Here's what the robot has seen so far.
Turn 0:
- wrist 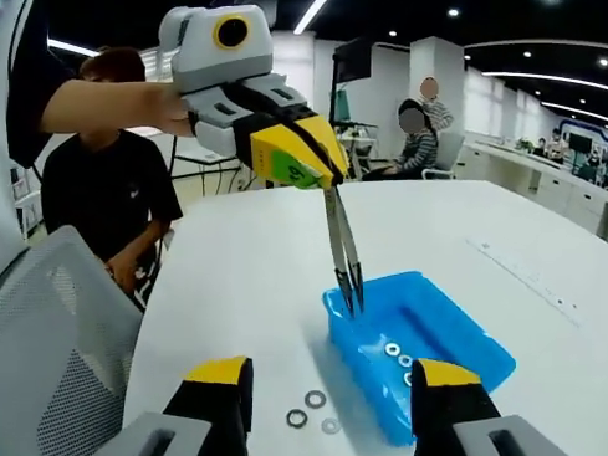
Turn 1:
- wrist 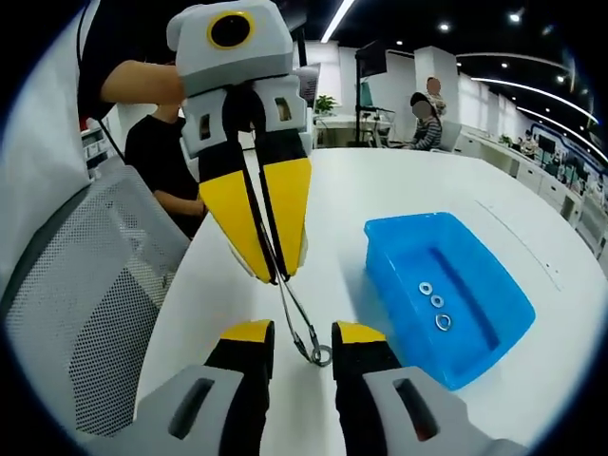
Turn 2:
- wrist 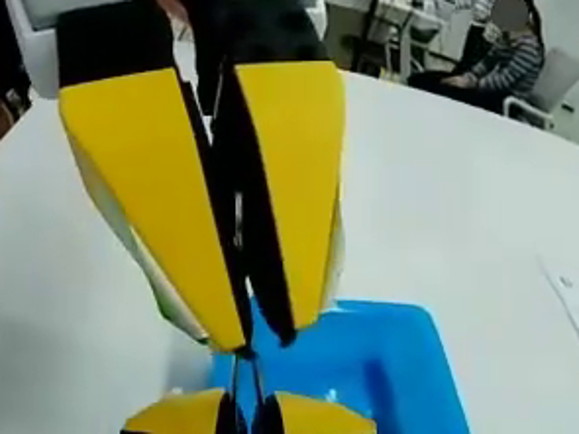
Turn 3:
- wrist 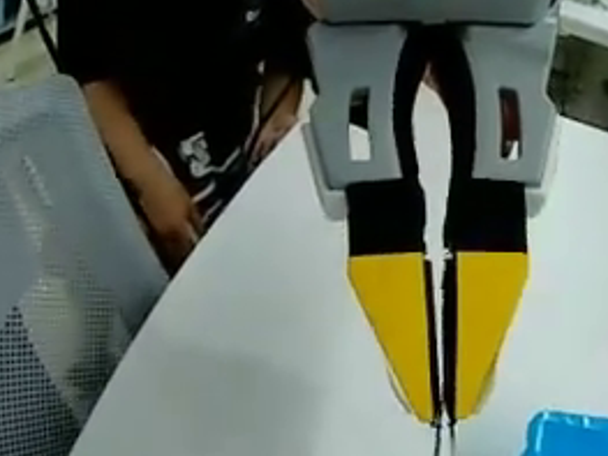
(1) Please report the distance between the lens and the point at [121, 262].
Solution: About 0.31 m.
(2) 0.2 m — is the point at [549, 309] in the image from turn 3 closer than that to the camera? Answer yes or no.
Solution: No.
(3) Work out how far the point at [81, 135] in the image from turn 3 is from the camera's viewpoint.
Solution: About 0.28 m.
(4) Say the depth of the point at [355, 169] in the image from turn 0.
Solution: About 2.31 m.
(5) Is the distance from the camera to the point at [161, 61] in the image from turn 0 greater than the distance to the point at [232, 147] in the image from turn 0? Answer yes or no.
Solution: Yes.
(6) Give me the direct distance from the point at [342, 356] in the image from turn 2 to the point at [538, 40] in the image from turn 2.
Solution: About 2.12 m.
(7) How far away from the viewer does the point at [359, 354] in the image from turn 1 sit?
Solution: About 0.07 m.
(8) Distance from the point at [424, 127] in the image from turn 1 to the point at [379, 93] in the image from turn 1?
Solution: About 2.55 m.
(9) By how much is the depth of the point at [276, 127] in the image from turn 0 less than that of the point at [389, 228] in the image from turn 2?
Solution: 0.24 m.
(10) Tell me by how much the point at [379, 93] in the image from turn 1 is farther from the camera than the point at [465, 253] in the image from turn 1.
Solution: About 3.17 m.
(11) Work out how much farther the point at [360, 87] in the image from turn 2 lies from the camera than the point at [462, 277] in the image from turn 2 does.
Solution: About 0.32 m.
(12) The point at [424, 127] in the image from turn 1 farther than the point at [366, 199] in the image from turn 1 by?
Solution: About 1.29 m.
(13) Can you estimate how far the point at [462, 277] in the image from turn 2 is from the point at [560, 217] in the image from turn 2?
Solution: About 0.28 m.
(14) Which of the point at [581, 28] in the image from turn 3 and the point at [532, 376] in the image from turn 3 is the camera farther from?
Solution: The point at [581, 28] in the image from turn 3.
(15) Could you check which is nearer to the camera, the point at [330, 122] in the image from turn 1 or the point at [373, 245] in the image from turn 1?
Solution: The point at [373, 245] in the image from turn 1.
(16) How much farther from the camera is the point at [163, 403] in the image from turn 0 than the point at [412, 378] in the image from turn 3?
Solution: 0.06 m.
